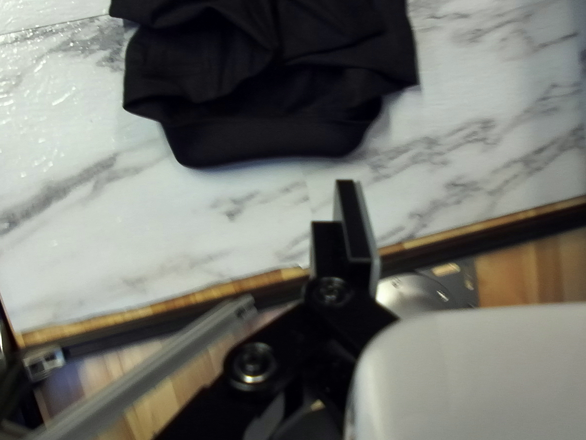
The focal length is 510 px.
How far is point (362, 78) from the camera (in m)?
0.459
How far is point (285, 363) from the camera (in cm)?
9.3
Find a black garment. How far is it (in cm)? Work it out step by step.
Pixel: (270, 52)
Opposite edges: (128, 46), (413, 46)
Apparent size = 413 - 128 = 285 px
Real size ≈ 25.7 cm
Depth = focal length × real size / apparent size = 510 × 25.7 / 285 = 46.0 cm
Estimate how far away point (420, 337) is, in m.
0.074
